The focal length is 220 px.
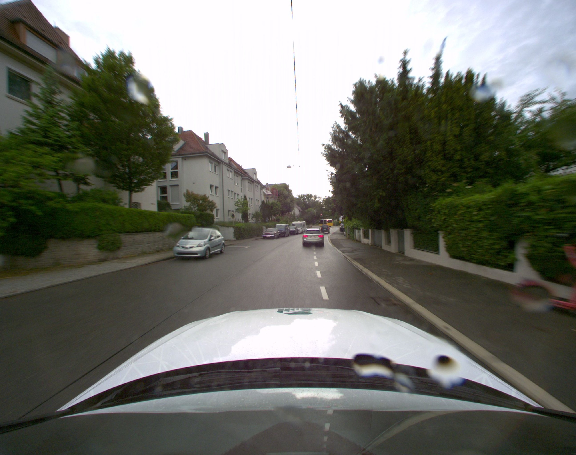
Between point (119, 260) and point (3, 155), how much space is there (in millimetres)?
5074

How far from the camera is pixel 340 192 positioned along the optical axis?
10.9 meters

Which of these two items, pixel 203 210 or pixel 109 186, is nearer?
pixel 109 186

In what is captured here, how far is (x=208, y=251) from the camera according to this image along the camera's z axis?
1106cm

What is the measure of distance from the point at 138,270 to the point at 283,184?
6068 cm

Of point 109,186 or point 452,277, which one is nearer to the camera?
point 452,277

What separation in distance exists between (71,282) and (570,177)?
11.4m

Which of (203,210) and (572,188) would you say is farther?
(203,210)

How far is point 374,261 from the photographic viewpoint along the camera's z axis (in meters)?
9.11

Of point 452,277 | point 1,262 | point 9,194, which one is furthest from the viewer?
point 1,262

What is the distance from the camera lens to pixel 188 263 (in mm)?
9655

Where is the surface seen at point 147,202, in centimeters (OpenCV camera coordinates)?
(-1089, -176, 1626)

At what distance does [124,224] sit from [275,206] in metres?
32.2

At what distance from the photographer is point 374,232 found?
15.3m

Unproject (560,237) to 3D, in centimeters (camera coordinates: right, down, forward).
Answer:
(411, 17, 330)

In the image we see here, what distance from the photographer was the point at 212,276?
691cm

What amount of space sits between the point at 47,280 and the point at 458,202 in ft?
39.5

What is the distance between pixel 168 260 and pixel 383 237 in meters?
11.7

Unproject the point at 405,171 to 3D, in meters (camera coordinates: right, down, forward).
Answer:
(4.18, -1.99, 7.93)

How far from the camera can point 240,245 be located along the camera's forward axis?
18205 millimetres

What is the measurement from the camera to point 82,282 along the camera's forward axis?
6.25 m

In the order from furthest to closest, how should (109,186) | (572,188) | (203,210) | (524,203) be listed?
(203,210) → (109,186) → (524,203) → (572,188)

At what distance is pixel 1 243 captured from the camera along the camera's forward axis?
8366mm
